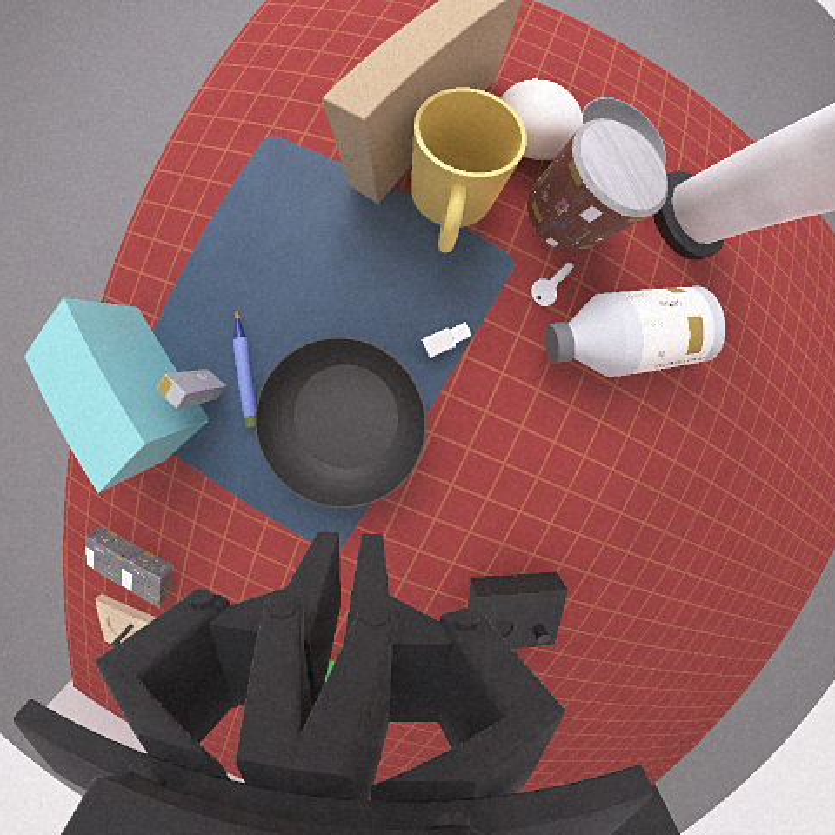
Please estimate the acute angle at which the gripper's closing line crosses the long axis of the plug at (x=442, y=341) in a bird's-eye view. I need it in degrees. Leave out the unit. 28
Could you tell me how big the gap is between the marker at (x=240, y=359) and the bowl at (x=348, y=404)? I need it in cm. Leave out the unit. 2
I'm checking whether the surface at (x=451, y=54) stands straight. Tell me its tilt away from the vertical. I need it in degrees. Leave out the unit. 0
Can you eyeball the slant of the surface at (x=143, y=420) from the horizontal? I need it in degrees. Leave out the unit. 89
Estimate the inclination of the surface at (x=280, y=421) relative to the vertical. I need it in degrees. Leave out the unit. 40
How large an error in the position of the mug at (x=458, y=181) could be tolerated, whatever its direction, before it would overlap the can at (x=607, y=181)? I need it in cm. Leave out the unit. 3
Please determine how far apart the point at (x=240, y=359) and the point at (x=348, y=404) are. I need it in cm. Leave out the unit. 10
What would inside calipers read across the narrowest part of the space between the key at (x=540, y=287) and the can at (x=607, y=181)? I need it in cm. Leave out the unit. 1
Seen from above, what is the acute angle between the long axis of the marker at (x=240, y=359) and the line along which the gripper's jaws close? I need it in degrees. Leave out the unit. 81
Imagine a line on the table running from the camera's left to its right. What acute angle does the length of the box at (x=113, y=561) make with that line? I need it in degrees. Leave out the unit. 20
